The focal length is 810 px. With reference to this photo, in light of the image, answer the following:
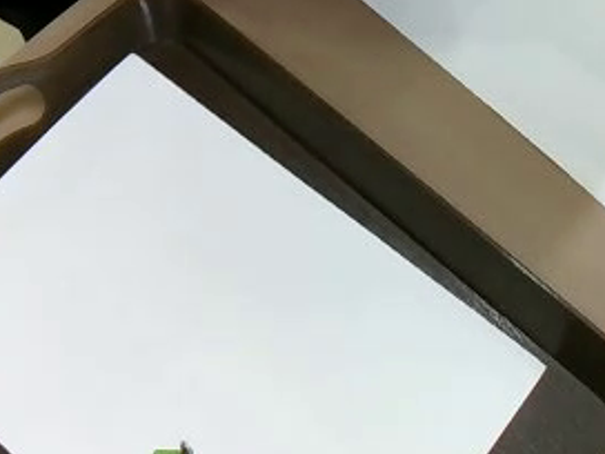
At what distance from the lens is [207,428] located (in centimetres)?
39.1

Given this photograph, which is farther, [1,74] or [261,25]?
[261,25]

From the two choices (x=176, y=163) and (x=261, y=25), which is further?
(x=261, y=25)

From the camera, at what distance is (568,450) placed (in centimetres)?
39.0

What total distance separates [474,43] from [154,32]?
0.645 ft

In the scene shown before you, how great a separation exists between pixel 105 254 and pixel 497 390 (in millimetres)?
217

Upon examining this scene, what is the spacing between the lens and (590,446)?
391 mm

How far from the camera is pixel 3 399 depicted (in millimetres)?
393

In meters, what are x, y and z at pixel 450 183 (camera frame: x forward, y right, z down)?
(0.449, 0.083, -0.024)

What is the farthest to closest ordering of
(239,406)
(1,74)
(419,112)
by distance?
(419,112)
(1,74)
(239,406)

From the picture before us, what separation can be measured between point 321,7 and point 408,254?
171 mm

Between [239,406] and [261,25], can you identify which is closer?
[239,406]

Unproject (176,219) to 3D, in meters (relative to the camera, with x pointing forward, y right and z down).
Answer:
(0.430, -0.068, -0.004)

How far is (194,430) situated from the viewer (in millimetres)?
390

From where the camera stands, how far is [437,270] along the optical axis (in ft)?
1.388

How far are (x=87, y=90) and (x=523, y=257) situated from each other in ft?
0.878

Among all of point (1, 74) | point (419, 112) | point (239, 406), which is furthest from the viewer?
point (419, 112)

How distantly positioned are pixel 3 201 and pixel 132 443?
153 mm

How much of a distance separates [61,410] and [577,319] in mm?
267

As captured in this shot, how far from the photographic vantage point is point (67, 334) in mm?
406

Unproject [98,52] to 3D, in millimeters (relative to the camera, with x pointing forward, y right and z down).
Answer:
(456, -121, -101)

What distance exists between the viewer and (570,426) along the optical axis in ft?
1.295

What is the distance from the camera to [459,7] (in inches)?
19.43
